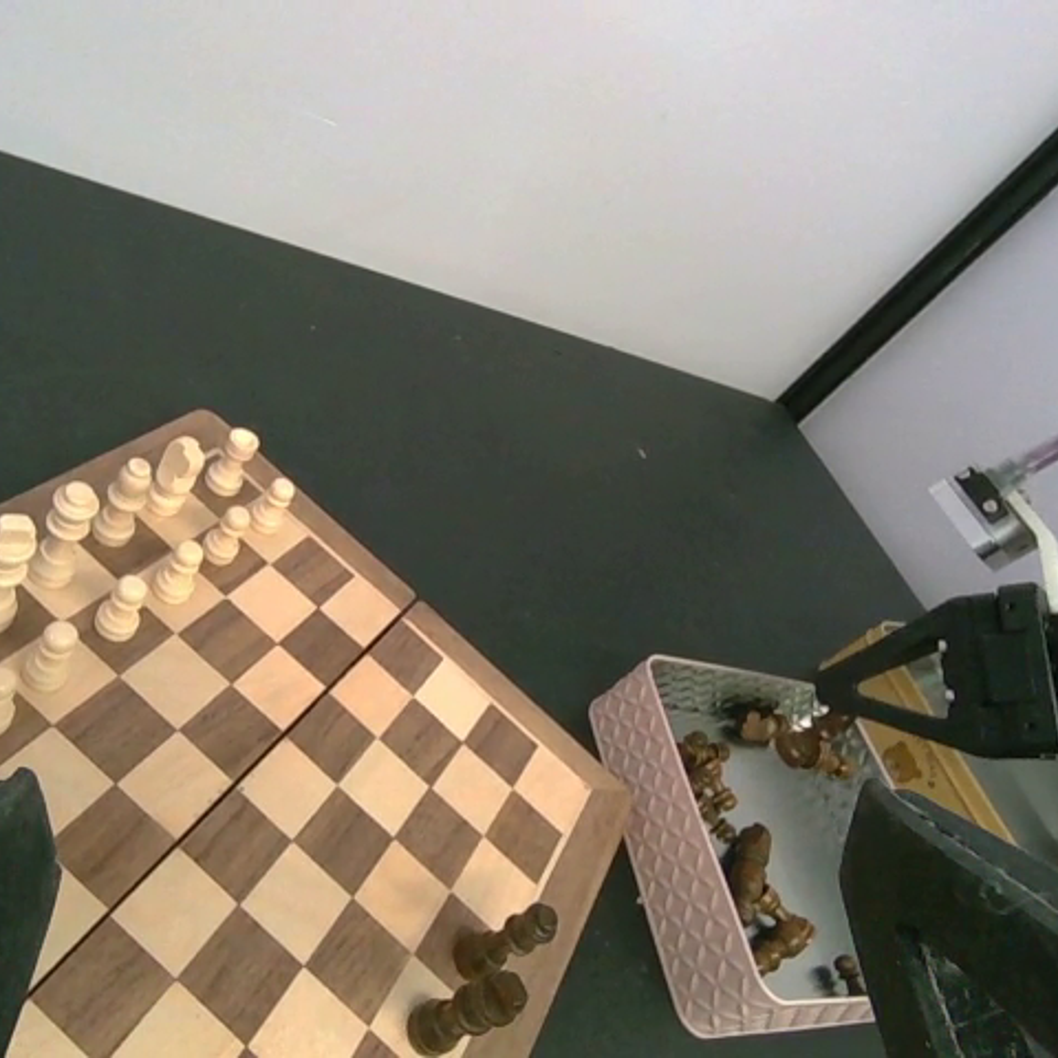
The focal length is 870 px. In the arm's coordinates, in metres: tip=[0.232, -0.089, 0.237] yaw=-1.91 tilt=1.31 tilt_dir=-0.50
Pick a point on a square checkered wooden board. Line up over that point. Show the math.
Square checkered wooden board: pixel (422, 805)
Spot straight below the gripper: below the image
Offset right in the image ~ 0.104 m
Offset up in the image ~ 0.134 m
Image right, in the arm's axes = (cos(yaw), sin(yaw)) = (cos(-1.91), sin(-1.91)) = (-0.333, -0.943)
Image up, in the arm's axes = (-sin(yaw), cos(yaw)) = (0.943, -0.333)
Move = offset right * image right + offset up * image up = 0.104 * (-0.333, -0.943) + 0.134 * (0.943, -0.333) = (0.092, -0.143) m
New position = tip + move = (0.232, -0.089) + (0.092, -0.143) = (0.324, -0.232) m
Length of the move = sqrt(0.092**2 + (-0.143)**2) = 0.170 m
Lined up already (within 0.02 m)? 0.170 >= 0.02, so no
